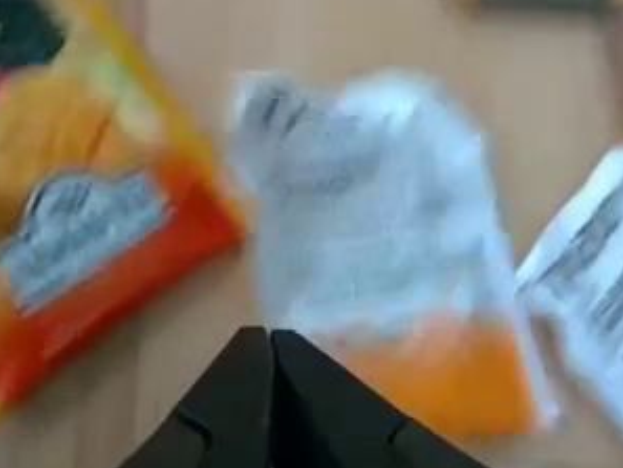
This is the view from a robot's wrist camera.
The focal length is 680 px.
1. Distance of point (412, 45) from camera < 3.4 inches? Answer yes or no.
No.
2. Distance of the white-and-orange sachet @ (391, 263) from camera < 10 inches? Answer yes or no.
Yes.
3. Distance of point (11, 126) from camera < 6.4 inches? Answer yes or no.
Yes.
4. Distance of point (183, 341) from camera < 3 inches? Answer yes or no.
No.
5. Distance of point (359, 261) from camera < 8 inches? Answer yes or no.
Yes.
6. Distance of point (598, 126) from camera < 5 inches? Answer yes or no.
No.
